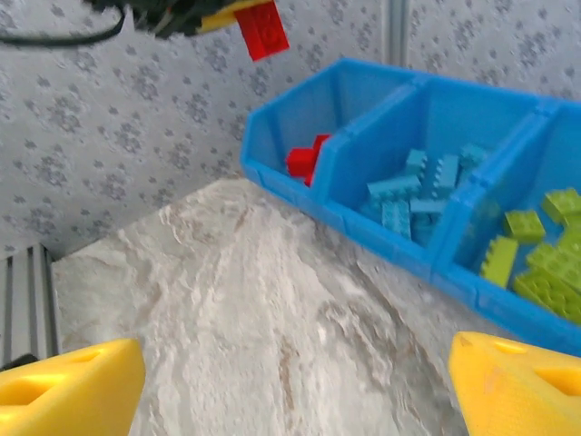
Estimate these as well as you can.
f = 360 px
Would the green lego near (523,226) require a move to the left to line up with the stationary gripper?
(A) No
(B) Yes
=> (B)
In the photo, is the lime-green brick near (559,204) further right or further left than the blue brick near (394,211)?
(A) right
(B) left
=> (A)
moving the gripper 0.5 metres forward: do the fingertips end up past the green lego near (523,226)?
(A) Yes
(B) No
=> (A)
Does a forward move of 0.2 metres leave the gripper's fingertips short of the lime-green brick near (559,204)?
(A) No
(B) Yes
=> (B)
